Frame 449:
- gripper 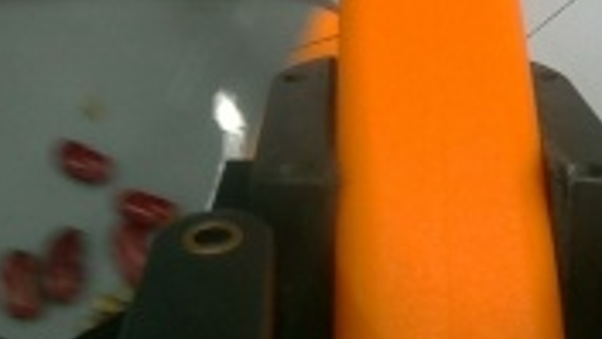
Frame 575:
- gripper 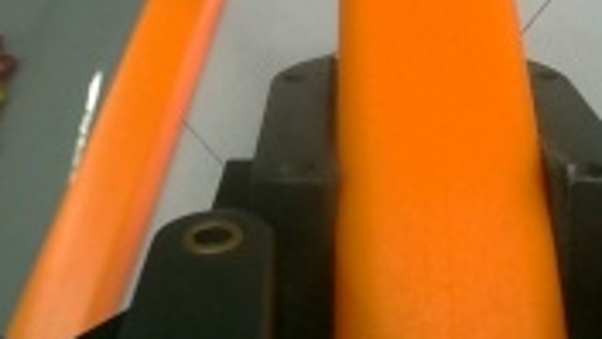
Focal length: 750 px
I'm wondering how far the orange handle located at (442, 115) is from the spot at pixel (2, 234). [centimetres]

11.2 cm

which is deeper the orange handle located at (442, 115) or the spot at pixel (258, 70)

the spot at pixel (258, 70)

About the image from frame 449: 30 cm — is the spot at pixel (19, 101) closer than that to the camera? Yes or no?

yes

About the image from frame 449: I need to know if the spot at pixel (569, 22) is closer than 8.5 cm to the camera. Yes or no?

no

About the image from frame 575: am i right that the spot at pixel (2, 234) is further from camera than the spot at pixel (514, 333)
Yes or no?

yes

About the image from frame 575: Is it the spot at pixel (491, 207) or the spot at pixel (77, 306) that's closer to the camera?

the spot at pixel (491, 207)

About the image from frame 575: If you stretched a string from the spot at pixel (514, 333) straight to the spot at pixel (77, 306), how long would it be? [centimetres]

10.0 cm

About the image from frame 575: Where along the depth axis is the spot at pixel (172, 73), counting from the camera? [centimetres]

16.9 cm

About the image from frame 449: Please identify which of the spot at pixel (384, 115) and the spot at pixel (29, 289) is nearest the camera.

the spot at pixel (384, 115)

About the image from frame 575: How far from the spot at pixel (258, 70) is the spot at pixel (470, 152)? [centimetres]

10.0 cm

